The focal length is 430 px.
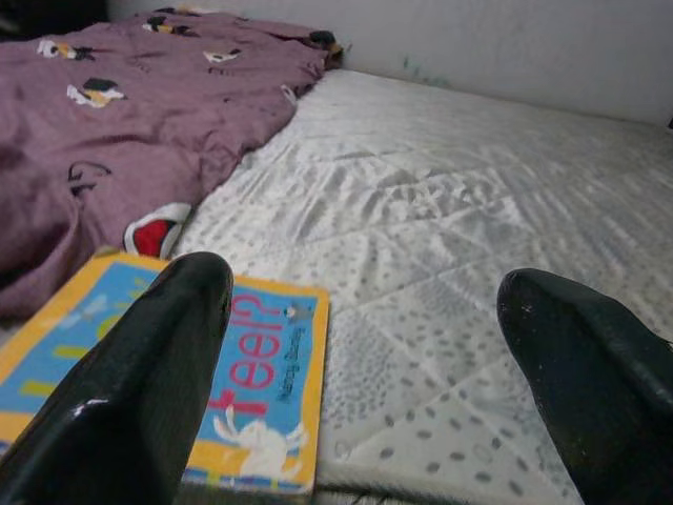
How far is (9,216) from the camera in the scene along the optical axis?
0.952ft

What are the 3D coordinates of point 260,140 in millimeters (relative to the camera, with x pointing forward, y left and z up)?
(631, 117, 165)

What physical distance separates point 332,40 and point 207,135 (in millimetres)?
795

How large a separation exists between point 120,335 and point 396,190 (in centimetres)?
52.4

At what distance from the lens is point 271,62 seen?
3.364ft

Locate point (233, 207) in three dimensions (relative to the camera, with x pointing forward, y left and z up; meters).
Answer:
(0.464, 0.115, 0.048)

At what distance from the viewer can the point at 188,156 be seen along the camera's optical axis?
49.7 cm

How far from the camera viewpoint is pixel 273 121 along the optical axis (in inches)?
27.63

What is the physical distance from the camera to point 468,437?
0.849 ft

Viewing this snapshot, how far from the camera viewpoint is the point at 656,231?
600 millimetres

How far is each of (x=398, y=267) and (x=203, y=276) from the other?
0.333m

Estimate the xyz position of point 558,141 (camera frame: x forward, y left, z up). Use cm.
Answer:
(97.6, -51.0, 25.4)

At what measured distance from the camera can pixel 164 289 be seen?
0.077 m

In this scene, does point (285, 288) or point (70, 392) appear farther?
point (285, 288)

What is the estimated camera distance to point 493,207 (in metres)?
0.575

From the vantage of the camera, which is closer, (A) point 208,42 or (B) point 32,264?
(B) point 32,264

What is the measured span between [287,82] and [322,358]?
0.749 meters

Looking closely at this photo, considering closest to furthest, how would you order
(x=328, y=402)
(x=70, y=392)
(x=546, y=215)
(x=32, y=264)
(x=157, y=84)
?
(x=70, y=392) < (x=328, y=402) < (x=32, y=264) < (x=546, y=215) < (x=157, y=84)

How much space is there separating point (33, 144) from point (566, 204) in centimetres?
69.5

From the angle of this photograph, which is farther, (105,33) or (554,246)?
(105,33)

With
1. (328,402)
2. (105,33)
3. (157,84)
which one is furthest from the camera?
(105,33)

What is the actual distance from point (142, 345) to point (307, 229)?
383 mm

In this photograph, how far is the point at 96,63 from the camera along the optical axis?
2.717 ft
